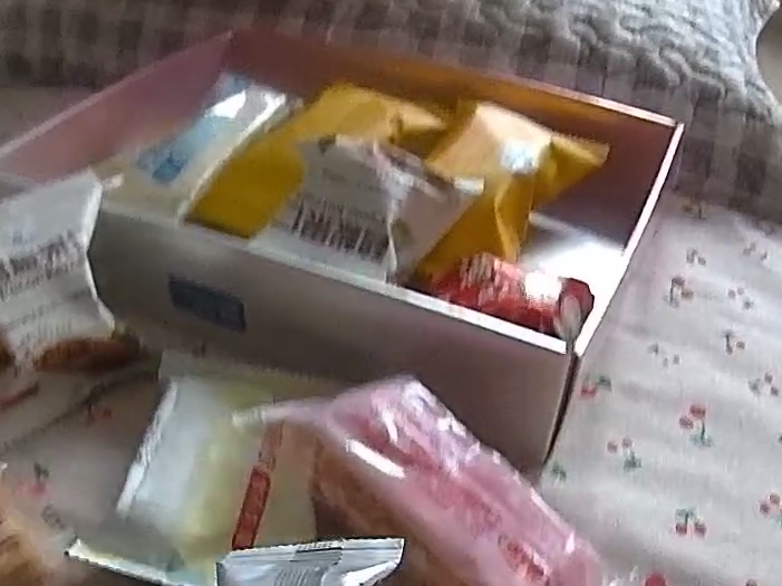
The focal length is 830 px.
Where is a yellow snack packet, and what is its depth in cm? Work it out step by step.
Pixel: (523, 163)
Edges: (438, 143), (527, 223)
Apparent size = √((527 - 438)² + (223 - 143)²) = 120 px
Actual size ≈ 4.8 cm
Depth = focal length · actual size / apparent size = 830 · 4.8 / 120 = 33.2 cm
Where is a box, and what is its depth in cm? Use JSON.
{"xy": [270, 309], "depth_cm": 27.1}
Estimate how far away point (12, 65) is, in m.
0.51
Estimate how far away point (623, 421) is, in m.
0.26
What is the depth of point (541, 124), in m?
0.37
